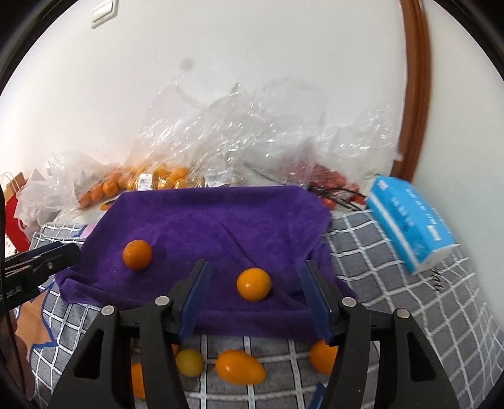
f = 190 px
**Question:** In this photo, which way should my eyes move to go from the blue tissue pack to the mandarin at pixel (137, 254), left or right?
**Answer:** Left

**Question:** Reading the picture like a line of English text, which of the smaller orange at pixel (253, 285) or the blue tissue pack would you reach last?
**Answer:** The blue tissue pack

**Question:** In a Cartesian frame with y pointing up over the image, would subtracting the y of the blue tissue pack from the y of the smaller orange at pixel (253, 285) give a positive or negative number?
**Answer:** Negative

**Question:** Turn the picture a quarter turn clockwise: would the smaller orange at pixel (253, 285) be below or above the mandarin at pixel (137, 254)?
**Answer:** Below

